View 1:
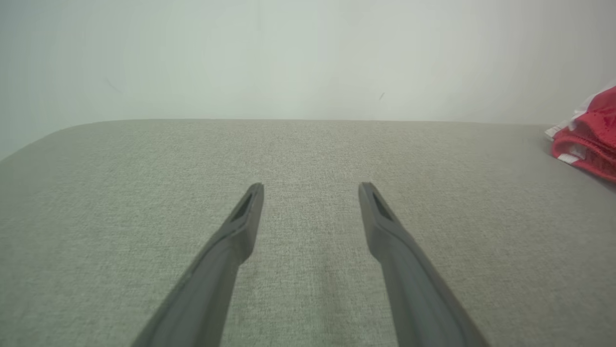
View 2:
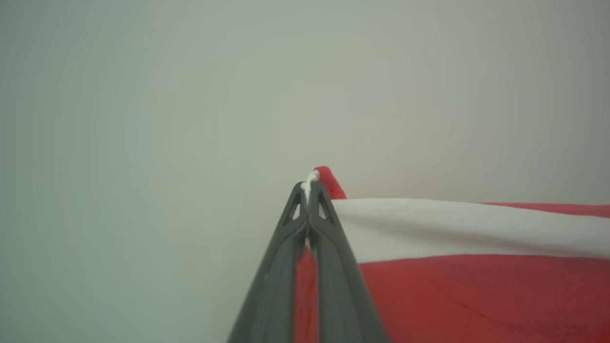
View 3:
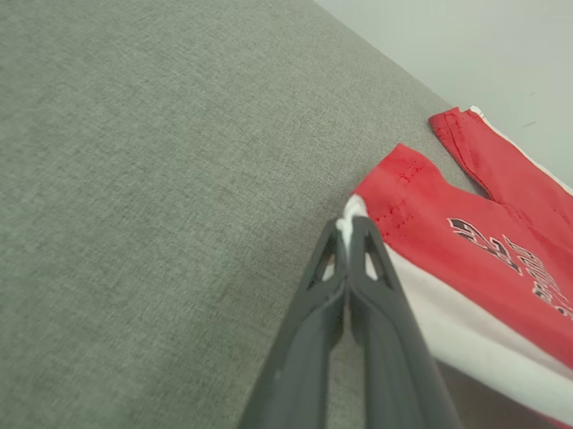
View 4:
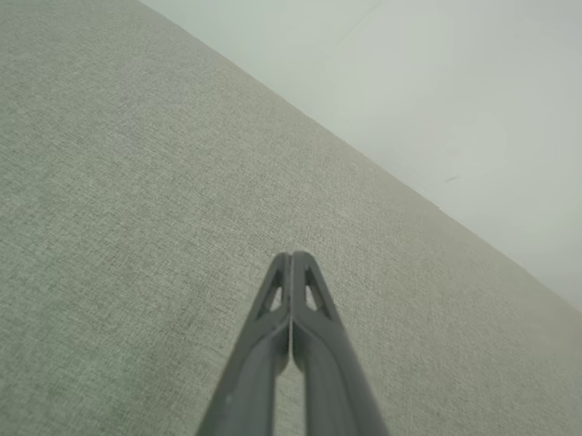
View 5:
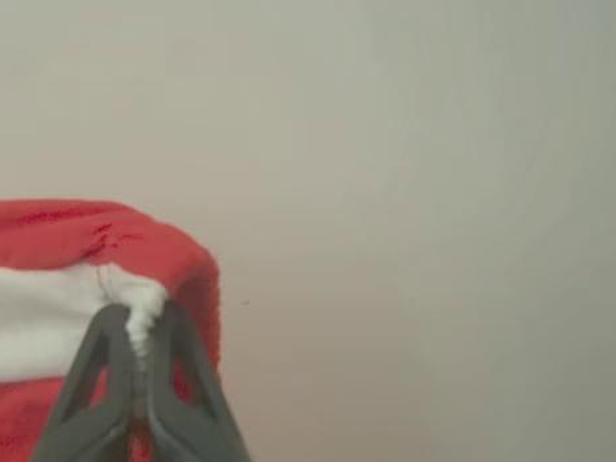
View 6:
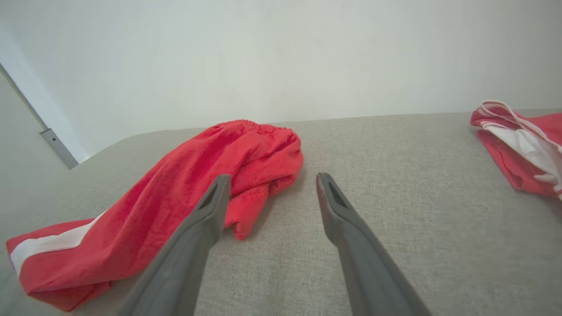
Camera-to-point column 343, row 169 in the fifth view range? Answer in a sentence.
Point column 343, row 169 in the fifth view sits about 27.2 cm away.
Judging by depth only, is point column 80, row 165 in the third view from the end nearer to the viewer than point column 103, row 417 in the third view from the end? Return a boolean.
False
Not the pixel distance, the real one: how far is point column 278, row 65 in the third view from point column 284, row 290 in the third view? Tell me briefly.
Looks like 15.9 cm.
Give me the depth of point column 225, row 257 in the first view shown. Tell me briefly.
7.2 cm or so.
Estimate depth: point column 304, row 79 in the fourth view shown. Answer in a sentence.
It's 59.9 cm away.
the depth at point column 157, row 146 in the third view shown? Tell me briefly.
Estimated at 18.0 cm.
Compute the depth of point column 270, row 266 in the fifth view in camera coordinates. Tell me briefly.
Somewhere near 29.1 cm.
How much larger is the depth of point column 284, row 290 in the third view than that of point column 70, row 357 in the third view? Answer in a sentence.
It's 3.8 cm deeper.
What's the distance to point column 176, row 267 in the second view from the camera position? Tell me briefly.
Close to 32.8 cm.
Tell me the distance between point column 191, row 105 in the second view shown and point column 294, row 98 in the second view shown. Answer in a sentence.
They're about 13.3 cm apart.
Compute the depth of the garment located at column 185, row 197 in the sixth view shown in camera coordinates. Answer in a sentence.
The depth is 20.3 cm.
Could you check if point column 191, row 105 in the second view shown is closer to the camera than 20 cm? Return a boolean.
False
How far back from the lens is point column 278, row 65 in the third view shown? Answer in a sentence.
I'd say 25.9 cm.
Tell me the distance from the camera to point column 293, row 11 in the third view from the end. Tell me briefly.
Estimated at 55.4 cm.
